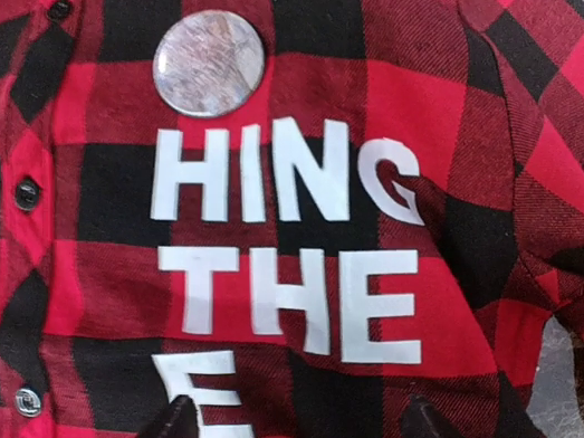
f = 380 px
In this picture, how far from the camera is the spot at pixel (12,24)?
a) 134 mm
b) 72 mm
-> a)
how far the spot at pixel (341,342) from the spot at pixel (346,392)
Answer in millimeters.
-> 17 mm.
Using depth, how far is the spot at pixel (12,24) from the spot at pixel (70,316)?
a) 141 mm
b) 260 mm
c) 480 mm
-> a)
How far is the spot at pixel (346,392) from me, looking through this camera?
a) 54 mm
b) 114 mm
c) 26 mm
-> b)
